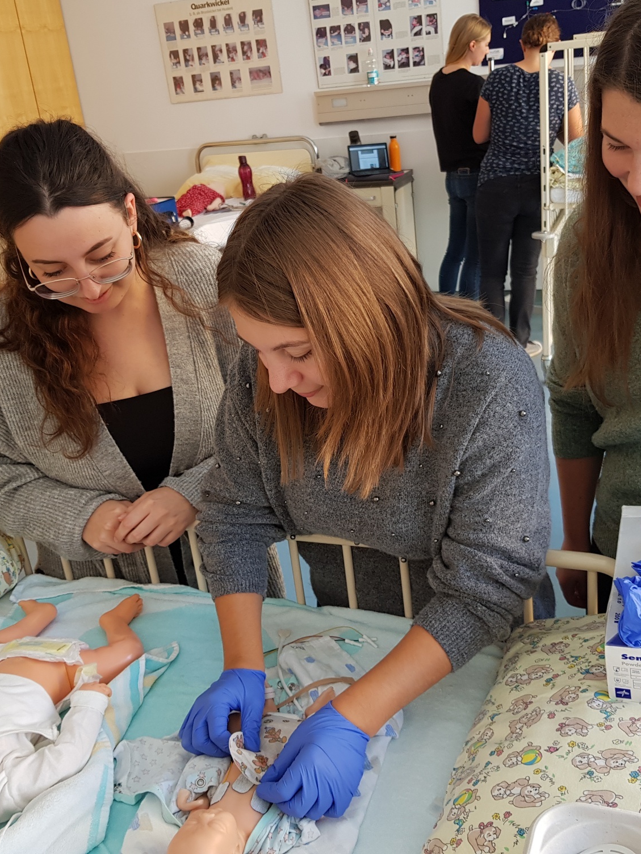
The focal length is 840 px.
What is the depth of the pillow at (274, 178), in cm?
515.6
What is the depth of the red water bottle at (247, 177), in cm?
511.7
